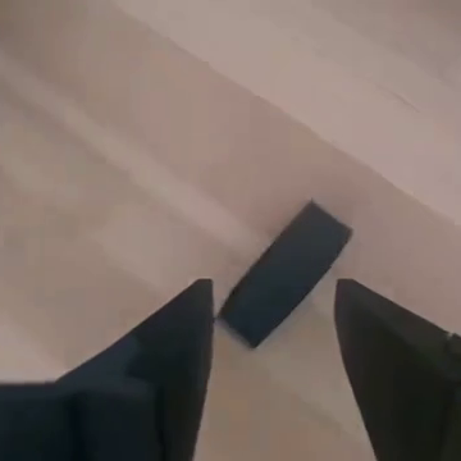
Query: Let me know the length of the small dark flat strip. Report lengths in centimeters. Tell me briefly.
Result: Looks like 5.9 cm.
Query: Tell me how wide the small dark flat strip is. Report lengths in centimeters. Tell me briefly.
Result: It measures about 2.2 cm.
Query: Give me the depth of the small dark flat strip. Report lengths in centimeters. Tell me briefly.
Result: 15.9 cm, roughly.
